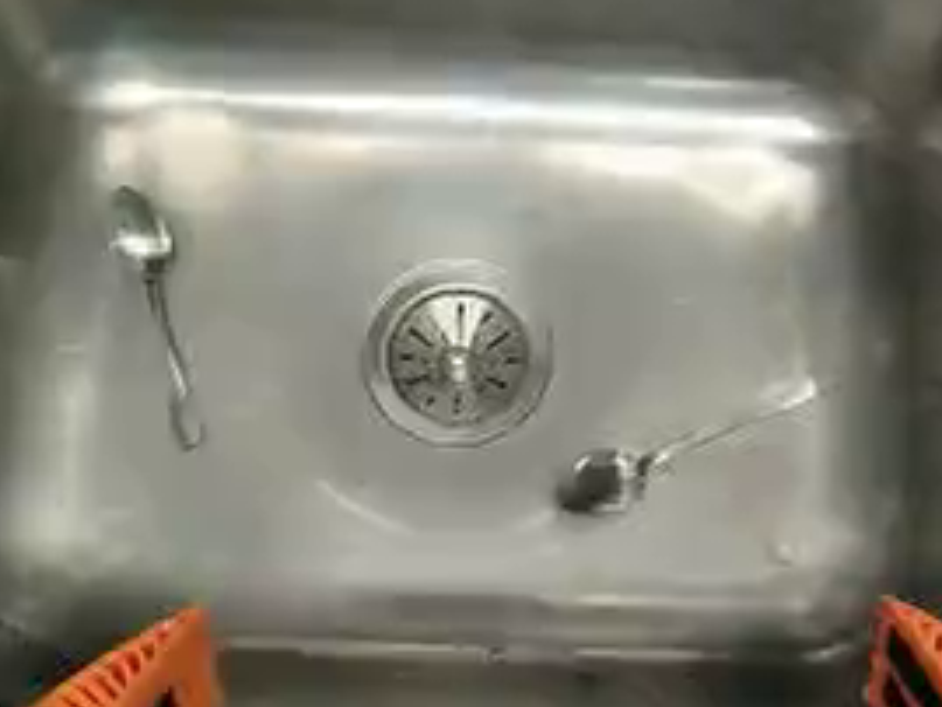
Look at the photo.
I'd like to know the width of the drain @ (x=453, y=362). I need it in centimetres. Tell me briefly.
The drain @ (x=453, y=362): about 10.2 cm.
If I'm looking through this camera, how far away is the drain @ (x=453, y=362) in centimetres? Tell me briefly.
49.1 cm.
